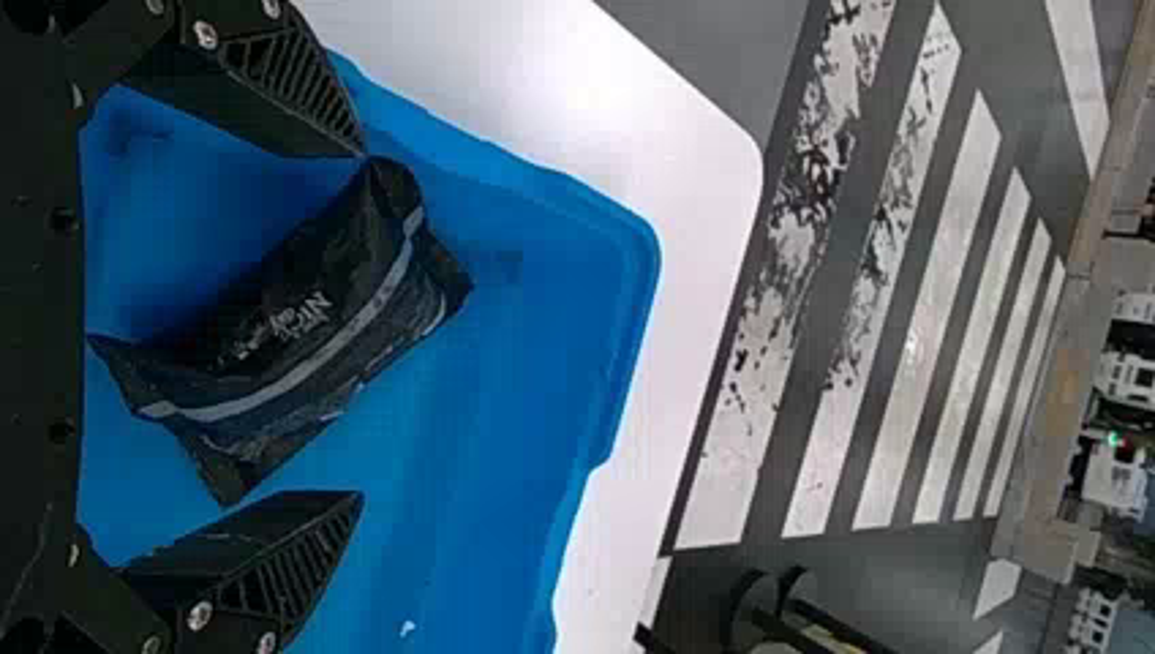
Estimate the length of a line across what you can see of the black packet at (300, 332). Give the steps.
Real span ≈ 12.1 cm
Edges: (161, 421), (440, 245)
Apparent span = √((440 − 161)² + (421 − 245)²) = 330 px
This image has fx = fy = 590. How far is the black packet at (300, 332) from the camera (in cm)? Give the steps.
Depth = focal length × real span / apparent span = 590 × 12.1 / 330 = 21.6 cm
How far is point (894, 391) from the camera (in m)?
2.888
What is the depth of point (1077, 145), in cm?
445.5
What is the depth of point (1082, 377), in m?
5.857
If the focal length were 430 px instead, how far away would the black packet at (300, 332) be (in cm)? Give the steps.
Depth = focal length × real span / apparent span = 430 × 12.1 / 330 = 15.8 cm
